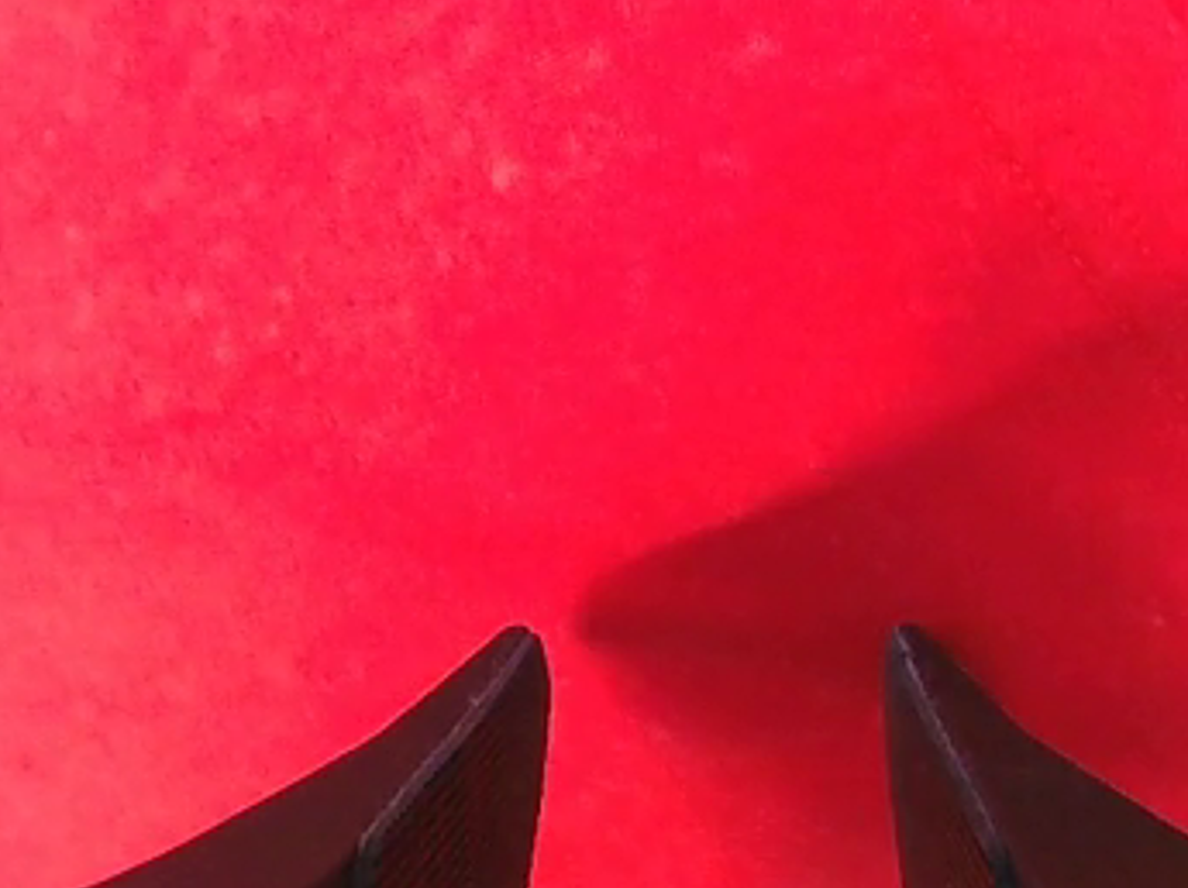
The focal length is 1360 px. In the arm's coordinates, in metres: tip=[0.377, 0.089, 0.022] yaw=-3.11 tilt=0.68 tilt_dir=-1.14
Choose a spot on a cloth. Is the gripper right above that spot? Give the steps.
Cloth: at (704, 163)
Going straight down, the gripper lands at: (726, 642)
Error right in the image ≈ 0.000 m
Error up in the image ≈ 0.054 m
Image right, in the arm's axes = (cos(yaw), sin(yaw)) = (cos(-3.11), sin(-3.11)) = (-1.000, -0.032)
Image up, in the arm's axes = (-sin(yaw), cos(yaw)) = (0.032, -1.000)
Move = error right × image right + error up × image up = 0.000 × (-1.000, -0.032) + 0.054 × (0.032, -1.000) = (0.002, -0.054) m
New position = tip + move = (0.377, 0.089) + (0.002, -0.054) = (0.379, 0.035) m
Distance to move = √(0.002² + (-0.054)²) = 0.054 m
Lined up (within 0.02 m)? 0.054 ≥ 0.02, so no
